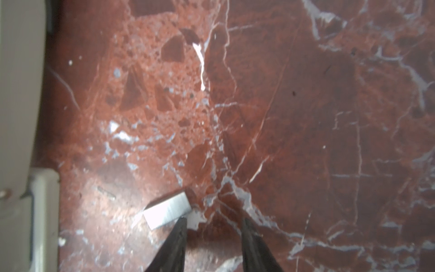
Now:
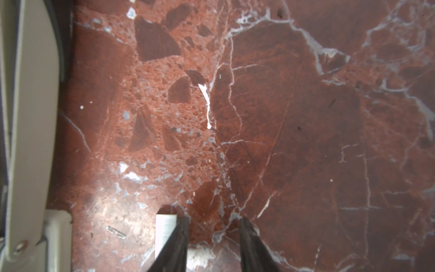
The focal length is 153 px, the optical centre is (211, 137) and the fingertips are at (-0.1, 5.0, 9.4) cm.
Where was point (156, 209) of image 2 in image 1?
[147, 171]
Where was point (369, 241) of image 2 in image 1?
[358, 208]
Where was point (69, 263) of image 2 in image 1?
[57, 223]
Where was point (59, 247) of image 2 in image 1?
[45, 204]
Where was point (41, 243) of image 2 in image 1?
[26, 197]
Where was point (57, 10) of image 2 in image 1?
out of view
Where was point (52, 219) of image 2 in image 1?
[38, 175]
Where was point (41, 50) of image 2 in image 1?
out of view
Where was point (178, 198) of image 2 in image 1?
[170, 160]
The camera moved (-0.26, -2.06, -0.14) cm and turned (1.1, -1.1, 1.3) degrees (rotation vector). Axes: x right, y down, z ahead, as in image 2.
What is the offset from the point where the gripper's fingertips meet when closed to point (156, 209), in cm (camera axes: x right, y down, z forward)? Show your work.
Match in image 1: (147, 171)
Lens distortion: small, but non-square pixels can throw off triangulation
Depth by eye ≈ 9.7 cm
Right of the camera ≈ -3.5 cm
Down from the camera ≈ 4.3 cm
From the fingertips = (right, down, depth) - fingertips = (-3.5, 4.3, 9.7) - (-0.1, 5.0, 9.4) = (-3.4, -0.7, 0.3) cm
If I closed now, would that point be between the fingertips? maybe
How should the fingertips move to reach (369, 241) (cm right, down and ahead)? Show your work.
Match in image 1: (358, 208)
Lens distortion: small
Without the rotation = (358, 208) rotated by (-1.1, 1.1, -1.3) degrees = (367, 210)
Disparity in y = 210 - 241 = -31 px
Pixels from centre = 210 - 137 = 73 px
Depth = (focal length * move down - pixels from centre * move ahead) / disparity = (153 * (-2.06) - 73 * (-0.14)) / (-31) = (-315.18 - (-10.22)) / (-31) = -304.96 / (-31) = 9.8 cm
Right of the camera ≈ 10.2 cm
Down from the camera ≈ 6.3 cm
From the fingertips = (right, down, depth) - fingertips = (10.2, 6.3, 9.8) - (-0.1, 5.0, 9.4) = (10.3, 1.3, 0.4) cm
If I closed now, would that point be between the fingertips? no
